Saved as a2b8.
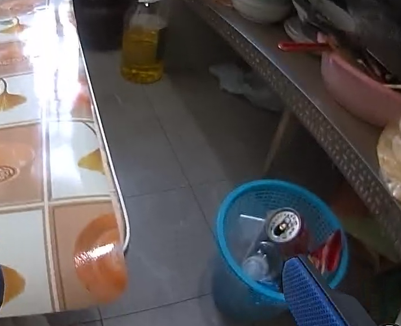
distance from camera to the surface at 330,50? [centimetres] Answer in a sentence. Relative to the camera, the surface at 330,50 sits at a depth of 58.1 centimetres.
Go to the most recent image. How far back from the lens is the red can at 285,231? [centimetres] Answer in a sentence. The depth at the red can at 285,231 is 53.5 centimetres.
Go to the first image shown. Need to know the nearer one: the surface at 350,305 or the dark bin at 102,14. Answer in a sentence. When the surface at 350,305 and the dark bin at 102,14 are compared by distance to the camera, the closer is the surface at 350,305.
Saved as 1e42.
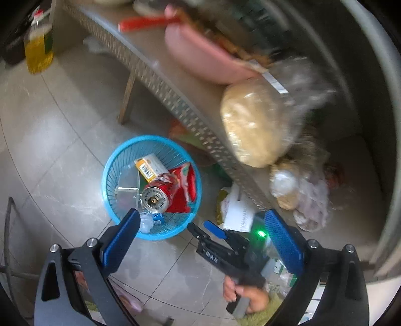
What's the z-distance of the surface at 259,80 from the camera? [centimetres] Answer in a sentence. The surface at 259,80 sits 23.9 centimetres from the camera.
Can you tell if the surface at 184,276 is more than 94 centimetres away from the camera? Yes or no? no
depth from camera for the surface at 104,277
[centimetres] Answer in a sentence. The distance from the camera to the surface at 104,277 is 4.5 centimetres.
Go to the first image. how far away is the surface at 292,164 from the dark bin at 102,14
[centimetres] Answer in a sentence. As the crow flies, the dark bin at 102,14 to the surface at 292,164 is 87.2 centimetres.
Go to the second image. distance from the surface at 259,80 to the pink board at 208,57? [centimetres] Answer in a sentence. The Euclidean distance from the surface at 259,80 to the pink board at 208,57 measures 10.3 centimetres.
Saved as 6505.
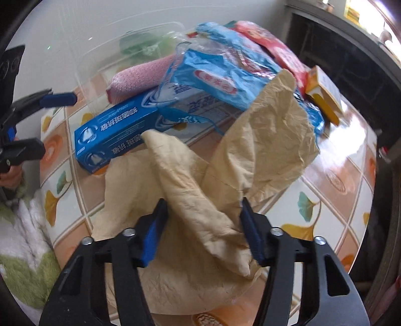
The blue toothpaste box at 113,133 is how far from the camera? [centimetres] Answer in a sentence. The distance between the camera and the blue toothpaste box at 113,133 comes out to 12.3 centimetres.
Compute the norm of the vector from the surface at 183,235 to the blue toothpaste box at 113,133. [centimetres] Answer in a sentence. Measured point to point, the surface at 183,235 and the blue toothpaste box at 113,133 are 10.9 centimetres apart.
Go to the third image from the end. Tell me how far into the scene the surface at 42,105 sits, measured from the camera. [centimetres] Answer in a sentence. Looking through the camera, the surface at 42,105 is about 31.1 centimetres away.
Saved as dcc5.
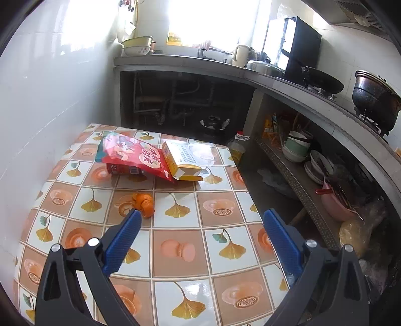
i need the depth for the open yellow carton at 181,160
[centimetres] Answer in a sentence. Seen from the camera, the open yellow carton at 181,160 lies at a depth of 37.4 centimetres.
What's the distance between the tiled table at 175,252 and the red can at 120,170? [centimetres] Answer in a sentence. The 3D distance between the tiled table at 175,252 and the red can at 120,170 comes to 22.2 centimetres.
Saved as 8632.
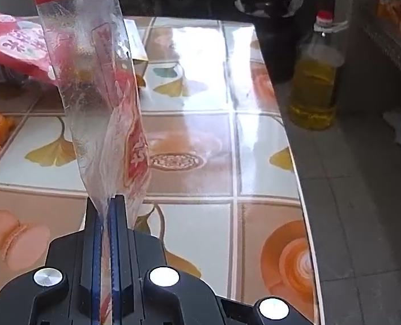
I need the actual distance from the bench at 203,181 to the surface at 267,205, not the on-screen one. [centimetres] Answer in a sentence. Measured in 3D, the distance from the bench at 203,181 to the surface at 267,205 is 4.8 centimetres.
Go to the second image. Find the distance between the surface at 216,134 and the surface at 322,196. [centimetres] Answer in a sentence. The actual distance between the surface at 216,134 and the surface at 322,196 is close to 36.0 centimetres.
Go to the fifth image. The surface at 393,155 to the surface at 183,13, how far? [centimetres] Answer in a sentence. A string stretched from the surface at 393,155 to the surface at 183,13 would measure 98.6 centimetres.
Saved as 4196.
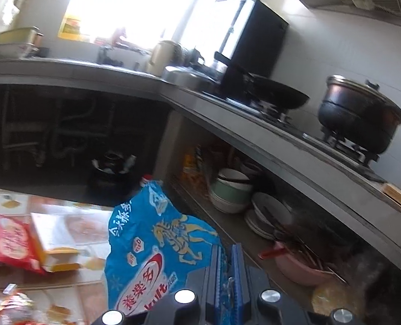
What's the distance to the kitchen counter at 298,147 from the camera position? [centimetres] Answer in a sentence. Along the camera's viewing axis, the kitchen counter at 298,147 is 51.6 centimetres out.
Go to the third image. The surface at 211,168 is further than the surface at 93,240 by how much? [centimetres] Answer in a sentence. Taking the surface at 93,240 as the reference, the surface at 211,168 is farther away by 4.9 centimetres.
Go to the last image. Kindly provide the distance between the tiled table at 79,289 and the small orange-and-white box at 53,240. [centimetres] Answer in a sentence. A straight line from the tiled table at 79,289 to the small orange-and-white box at 53,240 would be 9.7 centimetres long.
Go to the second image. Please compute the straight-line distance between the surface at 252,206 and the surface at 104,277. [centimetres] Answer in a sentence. Going straight from the surface at 252,206 to the surface at 104,277 covers 56.1 centimetres.
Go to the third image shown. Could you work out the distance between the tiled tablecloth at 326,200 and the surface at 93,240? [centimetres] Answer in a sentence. distance from the tiled tablecloth at 326,200 to the surface at 93,240 is roughly 19.5 centimetres
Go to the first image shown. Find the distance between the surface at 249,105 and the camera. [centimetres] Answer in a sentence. Measured from the camera, the surface at 249,105 is 122.6 centimetres away.
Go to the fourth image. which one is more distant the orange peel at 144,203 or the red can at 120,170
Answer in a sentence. Of the orange peel at 144,203 and the red can at 120,170, the one farther from the camera is the red can.
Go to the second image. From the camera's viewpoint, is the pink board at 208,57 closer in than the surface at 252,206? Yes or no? yes
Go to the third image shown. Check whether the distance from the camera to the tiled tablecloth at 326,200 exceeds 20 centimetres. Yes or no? no
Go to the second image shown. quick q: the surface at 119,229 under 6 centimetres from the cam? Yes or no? no
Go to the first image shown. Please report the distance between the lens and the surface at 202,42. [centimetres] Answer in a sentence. The distance between the camera and the surface at 202,42 comes out to 123.6 centimetres.
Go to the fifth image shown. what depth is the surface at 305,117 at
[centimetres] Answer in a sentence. The estimated depth of the surface at 305,117 from the camera is 101.8 centimetres.
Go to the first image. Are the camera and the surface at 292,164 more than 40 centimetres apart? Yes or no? yes
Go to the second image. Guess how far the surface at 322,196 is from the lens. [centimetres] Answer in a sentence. Measured from the camera, the surface at 322,196 is 34.0 centimetres away.
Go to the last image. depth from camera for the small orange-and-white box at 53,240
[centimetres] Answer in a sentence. From the lens, the small orange-and-white box at 53,240 is about 33.1 centimetres away.
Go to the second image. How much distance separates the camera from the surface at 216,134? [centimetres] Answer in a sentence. The camera is separated from the surface at 216,134 by 28.7 centimetres.
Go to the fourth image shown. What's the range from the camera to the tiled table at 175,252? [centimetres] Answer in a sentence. The distance from the camera to the tiled table at 175,252 is 23.9 centimetres.
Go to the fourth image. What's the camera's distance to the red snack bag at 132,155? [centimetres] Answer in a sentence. Relative to the camera, the red snack bag at 132,155 sits at a depth of 30.4 centimetres.
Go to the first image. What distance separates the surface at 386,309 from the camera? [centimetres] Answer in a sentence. Looking through the camera, the surface at 386,309 is about 67.5 centimetres away.
